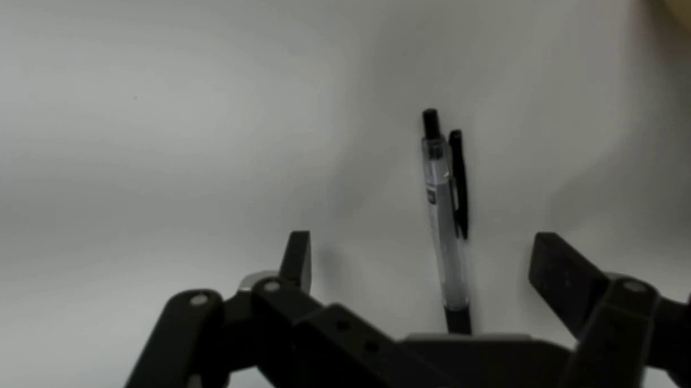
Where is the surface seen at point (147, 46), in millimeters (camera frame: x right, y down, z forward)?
(-73, -54, 153)

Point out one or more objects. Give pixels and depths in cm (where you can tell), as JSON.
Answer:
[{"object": "cup", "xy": [689, 10]}, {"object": "pen", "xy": [448, 234], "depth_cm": 17.8}]

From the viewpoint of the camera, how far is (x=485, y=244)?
181 mm

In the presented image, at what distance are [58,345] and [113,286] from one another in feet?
0.200

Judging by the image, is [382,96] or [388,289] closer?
[382,96]

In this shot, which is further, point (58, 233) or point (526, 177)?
point (58, 233)

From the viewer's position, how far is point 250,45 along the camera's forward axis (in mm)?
150

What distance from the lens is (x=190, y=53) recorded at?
0.153 meters

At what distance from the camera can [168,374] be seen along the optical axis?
83 millimetres

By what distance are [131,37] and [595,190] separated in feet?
0.617

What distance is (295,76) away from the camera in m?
0.154

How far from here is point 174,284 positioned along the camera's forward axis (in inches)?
7.98

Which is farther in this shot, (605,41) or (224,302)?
(605,41)

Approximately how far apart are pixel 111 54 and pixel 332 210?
104mm

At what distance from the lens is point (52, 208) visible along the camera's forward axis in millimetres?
187

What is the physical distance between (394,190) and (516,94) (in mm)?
59

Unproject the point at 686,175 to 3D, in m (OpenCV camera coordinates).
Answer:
(0.133, -0.007, 0.161)

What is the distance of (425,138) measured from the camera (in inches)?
6.27
